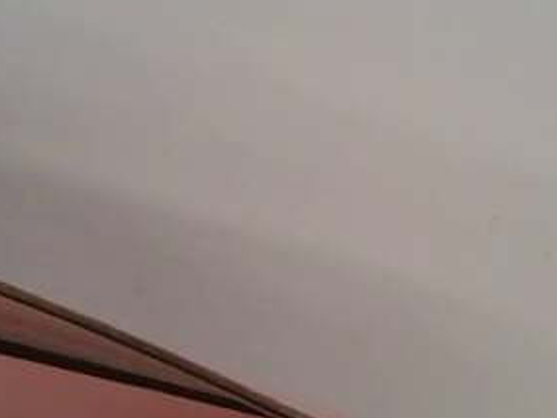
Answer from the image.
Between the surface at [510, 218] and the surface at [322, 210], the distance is 65 mm.
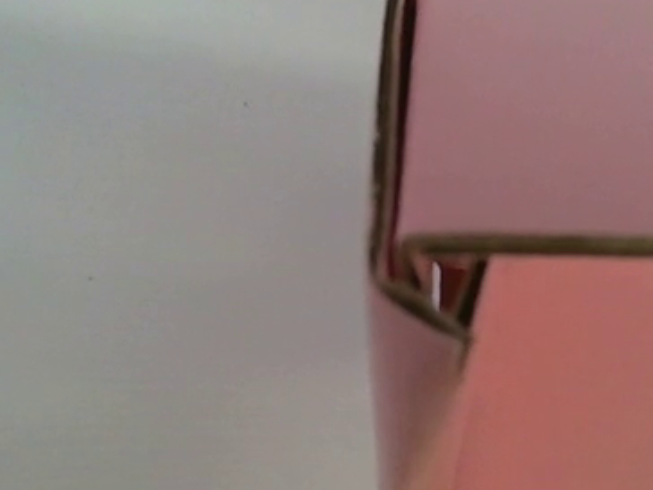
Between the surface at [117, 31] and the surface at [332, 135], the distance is 114 mm.
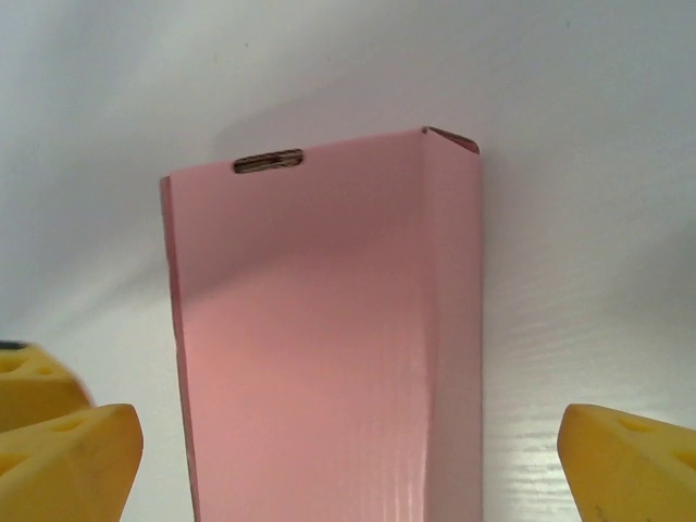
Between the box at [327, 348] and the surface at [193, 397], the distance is 65 mm.
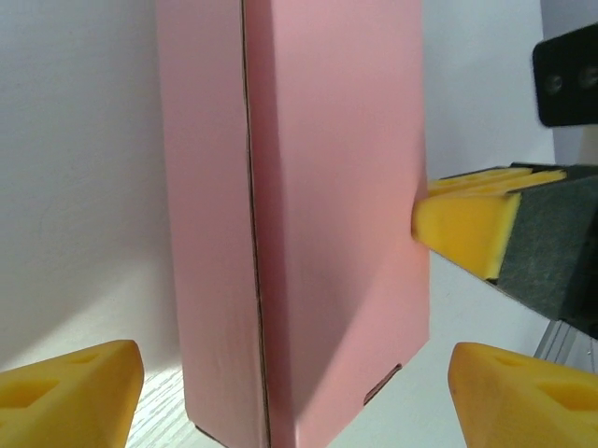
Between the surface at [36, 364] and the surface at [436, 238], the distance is 138 mm.
